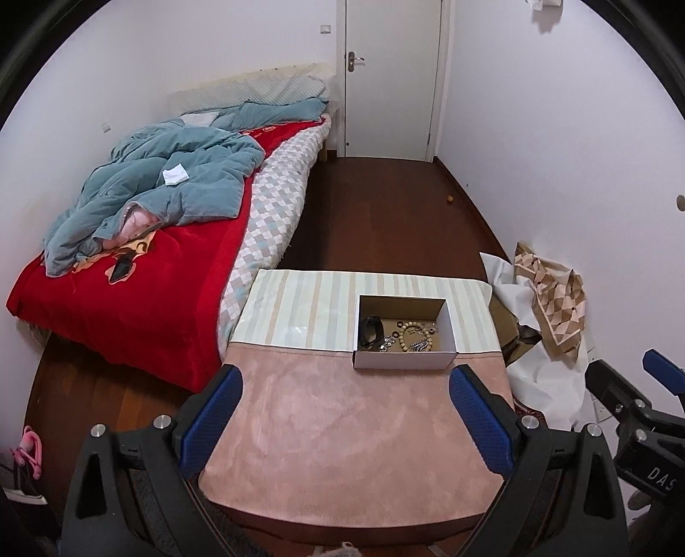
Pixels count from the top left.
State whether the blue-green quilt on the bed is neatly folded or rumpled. Rumpled
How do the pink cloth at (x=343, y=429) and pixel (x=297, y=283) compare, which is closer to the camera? pink cloth at (x=343, y=429)
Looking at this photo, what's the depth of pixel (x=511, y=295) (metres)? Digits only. 0.865
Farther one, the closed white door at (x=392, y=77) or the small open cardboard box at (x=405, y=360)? closed white door
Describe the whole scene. A bedroom with white walls and a dark wooden floor has a bed with red and blue-green bedding on the left. In front is a table with a pinkish-brown and striped covering, holding a small box of assorted items. Black robot arms with blue pads reach in from the lower edge and right side.
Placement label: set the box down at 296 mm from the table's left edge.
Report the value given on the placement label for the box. The label gives 296 mm from the table's left edge.
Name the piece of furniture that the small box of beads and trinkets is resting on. The table
